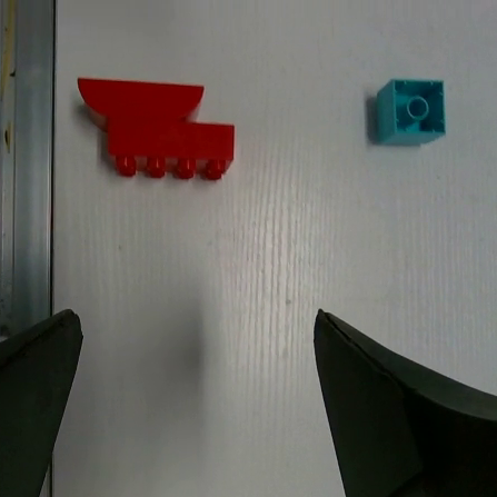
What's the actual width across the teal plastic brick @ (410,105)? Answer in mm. I'd estimate 37 mm.
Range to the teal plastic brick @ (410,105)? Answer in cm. It's 25.4 cm away.
